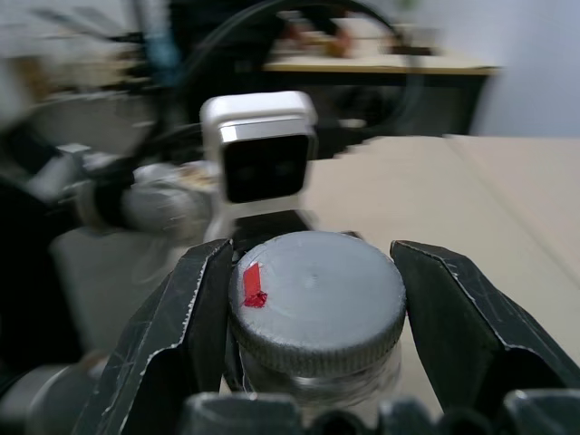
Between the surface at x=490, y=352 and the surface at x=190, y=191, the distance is 9.9 in.
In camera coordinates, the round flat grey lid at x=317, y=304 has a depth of 3.3 in.
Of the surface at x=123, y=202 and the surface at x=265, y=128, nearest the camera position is the surface at x=265, y=128.
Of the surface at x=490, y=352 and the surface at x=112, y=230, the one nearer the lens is the surface at x=490, y=352.
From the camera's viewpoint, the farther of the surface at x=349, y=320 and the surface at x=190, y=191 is the surface at x=190, y=191.
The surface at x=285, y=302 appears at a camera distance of 3.3 in.
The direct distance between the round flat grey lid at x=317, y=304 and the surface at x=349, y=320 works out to 0.3 in.
